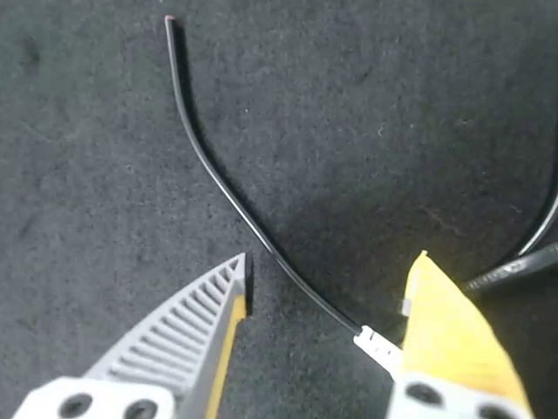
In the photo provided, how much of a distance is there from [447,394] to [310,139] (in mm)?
89

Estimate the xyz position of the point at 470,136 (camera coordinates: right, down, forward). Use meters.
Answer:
(0.067, -0.023, 0.133)

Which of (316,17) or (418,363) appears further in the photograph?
(316,17)

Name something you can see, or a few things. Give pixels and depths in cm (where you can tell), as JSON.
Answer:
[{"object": "small white plug", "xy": [380, 346], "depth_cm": 13.8}, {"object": "thin black cable", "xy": [234, 205]}]

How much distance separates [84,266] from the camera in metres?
0.149

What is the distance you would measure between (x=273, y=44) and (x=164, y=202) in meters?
0.067

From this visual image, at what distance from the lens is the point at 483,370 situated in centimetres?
8.0

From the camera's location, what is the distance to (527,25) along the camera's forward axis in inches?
5.04

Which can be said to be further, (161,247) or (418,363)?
(161,247)

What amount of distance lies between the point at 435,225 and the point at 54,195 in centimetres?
13.7

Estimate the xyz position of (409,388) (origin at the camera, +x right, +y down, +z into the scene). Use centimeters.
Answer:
(2.6, 3.4, 7.4)

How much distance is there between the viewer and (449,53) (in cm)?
13.1

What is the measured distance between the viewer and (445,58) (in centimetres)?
13.1

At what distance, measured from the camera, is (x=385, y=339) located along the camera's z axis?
14.0 centimetres

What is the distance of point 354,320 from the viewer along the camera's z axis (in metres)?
0.142

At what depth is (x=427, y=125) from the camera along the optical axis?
0.134m

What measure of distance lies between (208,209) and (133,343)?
6.2 centimetres
